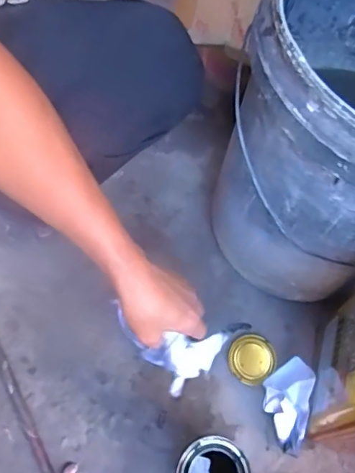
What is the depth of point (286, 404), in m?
0.564
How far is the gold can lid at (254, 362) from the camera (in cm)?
63.0
